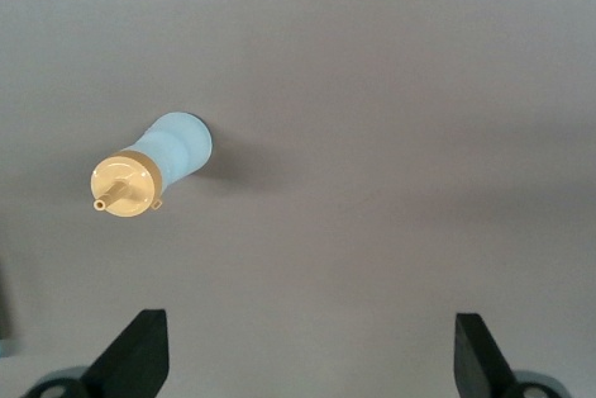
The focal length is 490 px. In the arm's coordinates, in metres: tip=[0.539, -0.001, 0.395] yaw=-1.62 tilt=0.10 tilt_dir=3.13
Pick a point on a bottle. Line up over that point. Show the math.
Bottle: pixel (132, 180)
Where the gripper would land: (332, 122)
Offset right in the image ≈ -0.161 m
Offset up in the image ≈ -0.018 m
Image right, in the arm's axes = (cos(yaw), sin(yaw)) = (cos(-1.62), sin(-1.62)) = (-0.049, -0.999)
Image up, in the arm's axes = (-sin(yaw), cos(yaw)) = (0.999, -0.049)
Move = offset right · image right + offset up · image up = -0.161 · (-0.049, -0.999) + (-0.018) · (0.999, -0.049) = (-0.010, 0.162) m
Goal = tip + move = (0.539, -0.001) + (-0.010, 0.162) = (0.529, 0.161) m
Distance to move = √((-0.010)² + 0.162²) = 0.162 m
Lined up already (within 0.02 m)? 0.162 ≥ 0.02, so no
